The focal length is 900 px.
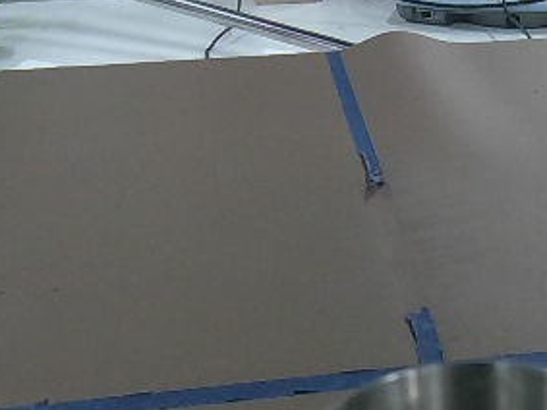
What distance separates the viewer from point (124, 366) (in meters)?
0.333

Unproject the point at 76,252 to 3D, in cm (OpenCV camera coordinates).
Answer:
(-8.7, 2.2, 41.6)

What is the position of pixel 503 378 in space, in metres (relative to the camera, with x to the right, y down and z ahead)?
(0.050, 0.038, 0.191)

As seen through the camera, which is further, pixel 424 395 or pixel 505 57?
pixel 505 57

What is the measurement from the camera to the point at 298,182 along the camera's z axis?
46.7cm

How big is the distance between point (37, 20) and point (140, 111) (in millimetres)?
710

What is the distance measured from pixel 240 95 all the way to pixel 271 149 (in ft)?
0.324

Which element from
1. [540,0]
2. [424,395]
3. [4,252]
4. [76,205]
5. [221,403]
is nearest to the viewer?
[424,395]

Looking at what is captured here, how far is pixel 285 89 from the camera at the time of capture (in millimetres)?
598

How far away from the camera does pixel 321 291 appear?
36.8 cm

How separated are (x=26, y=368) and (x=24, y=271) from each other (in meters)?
0.074

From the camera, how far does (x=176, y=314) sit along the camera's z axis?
36.1 centimetres

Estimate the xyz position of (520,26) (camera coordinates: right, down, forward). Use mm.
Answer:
(296, -215, 1070)

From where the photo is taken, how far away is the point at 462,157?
1.575 ft

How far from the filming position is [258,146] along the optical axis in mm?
515

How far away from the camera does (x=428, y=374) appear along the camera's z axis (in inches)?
7.63

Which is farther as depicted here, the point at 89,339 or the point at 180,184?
the point at 180,184

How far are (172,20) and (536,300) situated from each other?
91.8 centimetres

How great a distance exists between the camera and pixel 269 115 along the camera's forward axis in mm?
559

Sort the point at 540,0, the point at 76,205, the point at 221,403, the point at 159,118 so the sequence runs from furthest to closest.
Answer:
1. the point at 540,0
2. the point at 159,118
3. the point at 76,205
4. the point at 221,403

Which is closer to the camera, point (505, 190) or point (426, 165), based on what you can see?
point (505, 190)

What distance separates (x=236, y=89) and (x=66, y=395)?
321mm

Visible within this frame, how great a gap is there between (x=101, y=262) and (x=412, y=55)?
32.5 centimetres
